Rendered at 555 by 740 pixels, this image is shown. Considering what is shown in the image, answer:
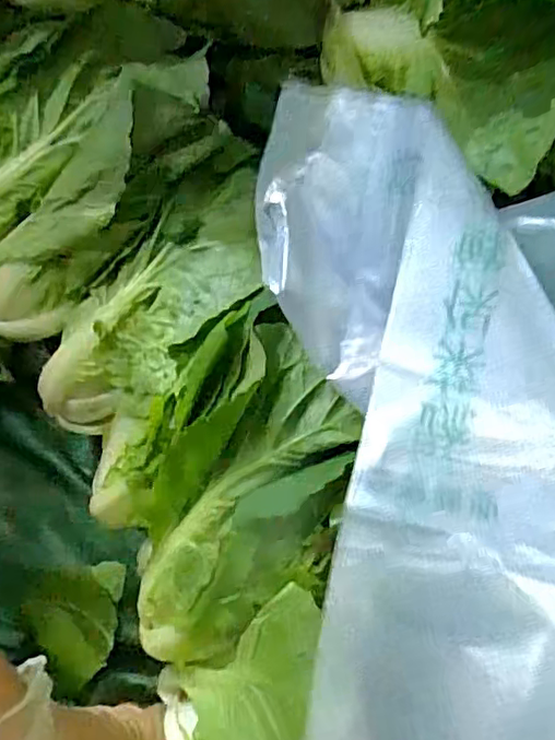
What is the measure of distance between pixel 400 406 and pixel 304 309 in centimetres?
9.3

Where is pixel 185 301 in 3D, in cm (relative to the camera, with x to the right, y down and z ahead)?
(-5.3, -4.0, 37.5)

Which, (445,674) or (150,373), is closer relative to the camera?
(445,674)

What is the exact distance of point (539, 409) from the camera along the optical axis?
245 mm

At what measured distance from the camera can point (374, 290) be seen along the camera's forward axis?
1.029ft

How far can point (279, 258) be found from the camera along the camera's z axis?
32.6 cm

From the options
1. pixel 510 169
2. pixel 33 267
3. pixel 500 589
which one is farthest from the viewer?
pixel 33 267

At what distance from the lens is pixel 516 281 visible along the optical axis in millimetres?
254

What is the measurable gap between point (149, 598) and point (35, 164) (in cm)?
28.1

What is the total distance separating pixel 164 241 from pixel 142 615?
8.85 inches

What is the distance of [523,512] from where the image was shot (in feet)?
0.770

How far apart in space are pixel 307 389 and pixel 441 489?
0.103 metres

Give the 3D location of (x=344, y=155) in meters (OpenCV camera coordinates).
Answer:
(0.032, -0.103, 0.313)

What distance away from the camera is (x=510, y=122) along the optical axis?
341 mm

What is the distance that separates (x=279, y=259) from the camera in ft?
1.068

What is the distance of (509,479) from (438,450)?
2.7 centimetres

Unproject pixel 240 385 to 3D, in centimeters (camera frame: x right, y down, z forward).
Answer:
(-1.9, 0.8, 33.7)

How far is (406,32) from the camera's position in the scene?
39.2cm

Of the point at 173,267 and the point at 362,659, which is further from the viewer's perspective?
the point at 173,267

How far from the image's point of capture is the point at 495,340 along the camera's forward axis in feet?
0.821

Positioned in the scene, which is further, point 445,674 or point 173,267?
point 173,267

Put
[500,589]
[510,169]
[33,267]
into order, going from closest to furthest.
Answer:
1. [500,589]
2. [510,169]
3. [33,267]
